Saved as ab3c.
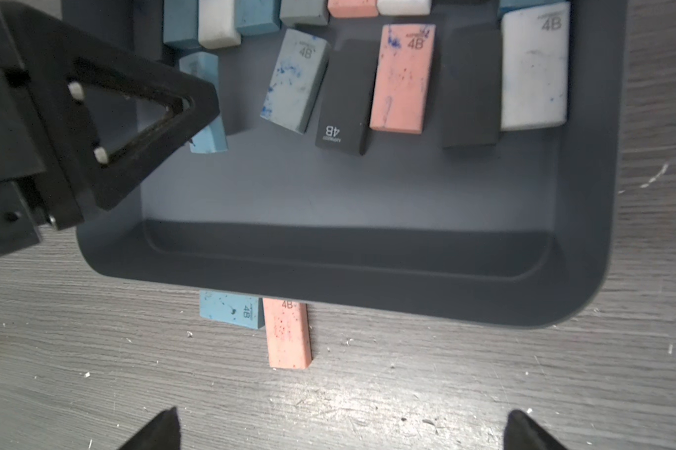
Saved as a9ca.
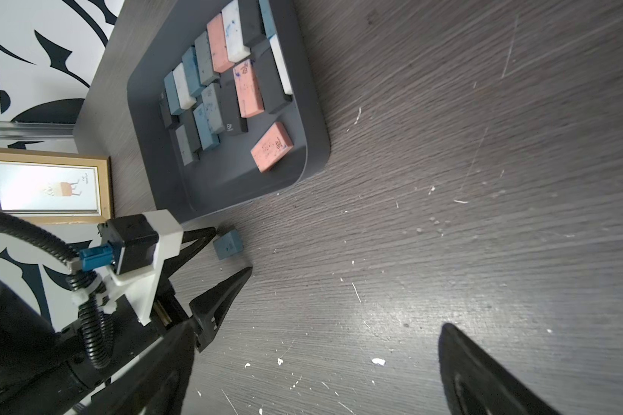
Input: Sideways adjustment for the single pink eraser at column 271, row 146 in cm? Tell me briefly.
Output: My estimate is 4.9 centimetres to the left.
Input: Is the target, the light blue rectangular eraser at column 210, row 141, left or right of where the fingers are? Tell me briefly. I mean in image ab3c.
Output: For the light blue rectangular eraser at column 210, row 141, it's left.
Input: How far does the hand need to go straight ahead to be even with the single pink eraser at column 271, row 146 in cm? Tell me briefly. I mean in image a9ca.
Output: 16.6 centimetres.
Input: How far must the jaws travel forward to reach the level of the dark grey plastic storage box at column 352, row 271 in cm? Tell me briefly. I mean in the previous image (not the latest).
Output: 9.2 centimetres in the pointing direction.
